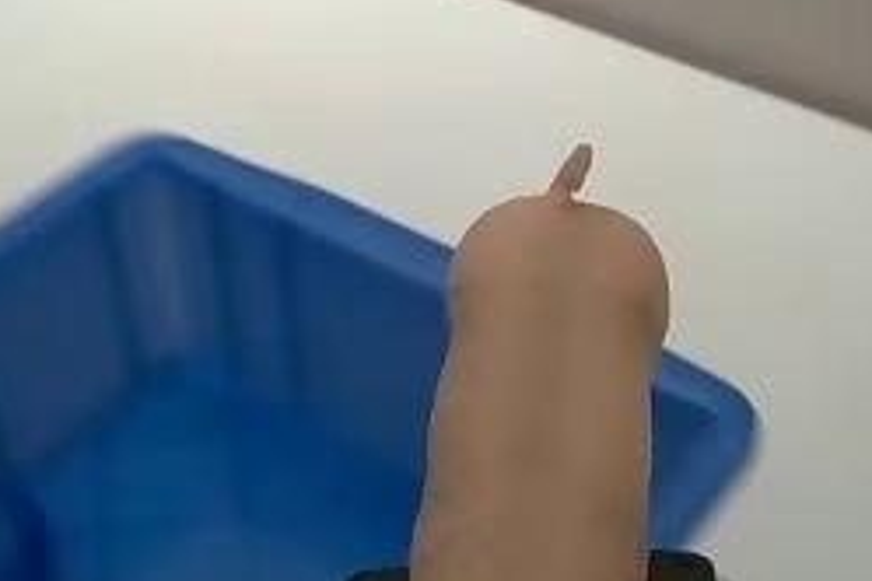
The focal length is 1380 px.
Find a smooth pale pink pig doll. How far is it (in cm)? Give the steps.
Position in the image: (530, 561)
Opposite edges: (422, 514), (645, 535)
Apparent size = sqrt((645 - 422)^2 + (535 - 514)^2) = 224 px
Physical size: about 2.7 cm
Distance = focal length * physical size / apparent size = 1380 * 2.7 / 224 = 16.6 cm
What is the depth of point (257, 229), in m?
0.34
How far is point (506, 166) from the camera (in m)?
0.47
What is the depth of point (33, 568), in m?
0.30
